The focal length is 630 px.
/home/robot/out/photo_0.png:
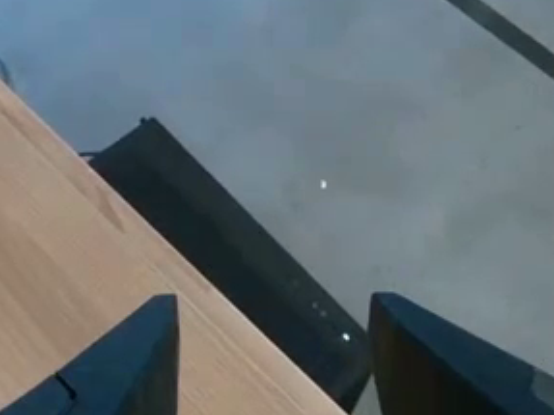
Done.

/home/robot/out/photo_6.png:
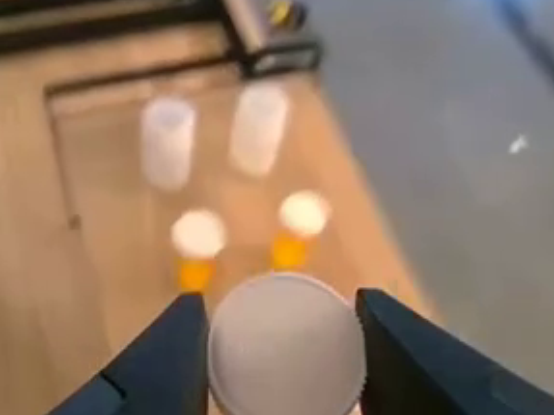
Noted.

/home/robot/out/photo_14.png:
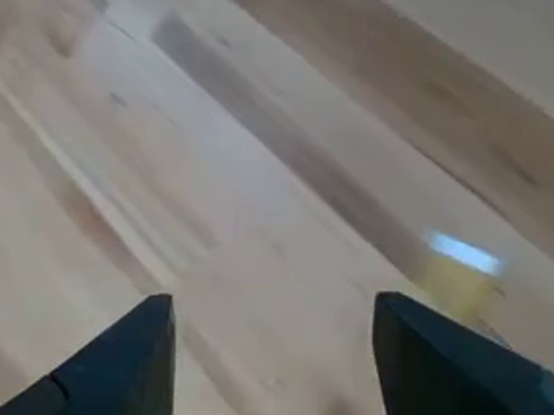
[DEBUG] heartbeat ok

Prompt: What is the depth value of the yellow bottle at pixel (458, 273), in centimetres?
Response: 26 cm

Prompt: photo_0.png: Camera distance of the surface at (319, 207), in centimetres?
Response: 146 cm

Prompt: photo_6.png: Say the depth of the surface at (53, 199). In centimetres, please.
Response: 56 cm

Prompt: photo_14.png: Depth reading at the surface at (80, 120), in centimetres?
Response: 35 cm

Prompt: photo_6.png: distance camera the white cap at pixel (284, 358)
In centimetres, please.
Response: 9 cm

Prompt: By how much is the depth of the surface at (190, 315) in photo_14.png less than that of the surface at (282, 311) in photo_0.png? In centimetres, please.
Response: 49 cm

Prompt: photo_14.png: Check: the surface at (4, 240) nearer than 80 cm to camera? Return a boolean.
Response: true

